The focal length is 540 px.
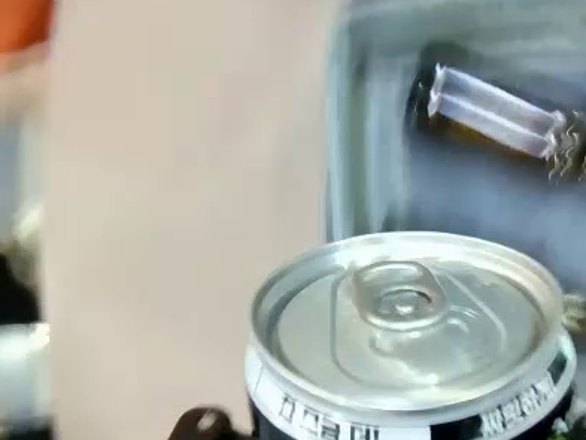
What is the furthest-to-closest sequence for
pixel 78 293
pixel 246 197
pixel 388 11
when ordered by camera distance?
pixel 78 293, pixel 246 197, pixel 388 11

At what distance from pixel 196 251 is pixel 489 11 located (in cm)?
29.8

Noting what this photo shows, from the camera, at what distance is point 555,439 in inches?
3.57

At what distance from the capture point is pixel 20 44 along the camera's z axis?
578mm

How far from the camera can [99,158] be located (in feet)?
1.618

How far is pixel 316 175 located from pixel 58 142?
27.9 cm

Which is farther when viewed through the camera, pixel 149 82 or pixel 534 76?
pixel 149 82

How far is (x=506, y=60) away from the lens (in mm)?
353

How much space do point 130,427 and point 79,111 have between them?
0.311 metres

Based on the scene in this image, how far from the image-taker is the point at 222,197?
445 mm

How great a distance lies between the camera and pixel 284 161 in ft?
1.396

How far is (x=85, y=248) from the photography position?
1.636 ft

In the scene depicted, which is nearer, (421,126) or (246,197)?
(421,126)

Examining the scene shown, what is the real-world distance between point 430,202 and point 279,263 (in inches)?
5.04

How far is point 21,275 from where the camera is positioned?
1.612 metres

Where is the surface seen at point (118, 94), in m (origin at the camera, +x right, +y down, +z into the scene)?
(-0.166, -0.118, 0.485)

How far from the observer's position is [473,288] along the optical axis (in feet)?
0.362

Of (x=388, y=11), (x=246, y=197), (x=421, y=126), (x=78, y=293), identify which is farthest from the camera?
(x=78, y=293)

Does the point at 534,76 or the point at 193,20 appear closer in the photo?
the point at 534,76

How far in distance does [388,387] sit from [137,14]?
1.569 ft

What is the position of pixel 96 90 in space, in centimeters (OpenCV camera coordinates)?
(-19.4, -12.6, 49.6)

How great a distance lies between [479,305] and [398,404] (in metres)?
0.030

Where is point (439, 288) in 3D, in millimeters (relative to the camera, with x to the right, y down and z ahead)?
(31, 15, 111)
